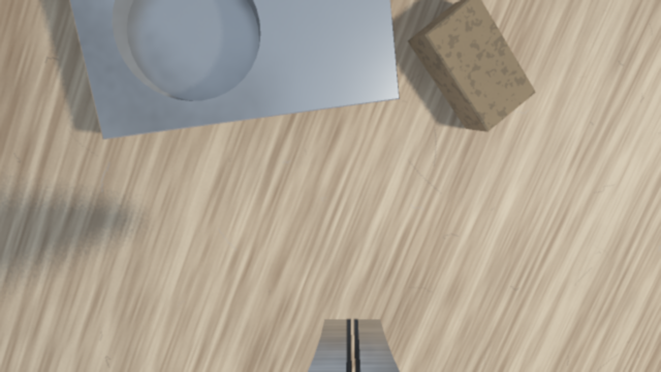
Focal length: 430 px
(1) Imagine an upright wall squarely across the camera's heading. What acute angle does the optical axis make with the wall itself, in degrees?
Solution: 16 degrees
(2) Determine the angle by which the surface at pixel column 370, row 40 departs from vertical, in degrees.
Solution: 90 degrees
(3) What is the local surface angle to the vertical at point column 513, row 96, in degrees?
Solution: 90 degrees
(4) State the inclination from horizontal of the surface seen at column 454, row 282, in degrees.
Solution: 0 degrees
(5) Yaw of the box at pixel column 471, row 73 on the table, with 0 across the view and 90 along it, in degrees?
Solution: 52 degrees
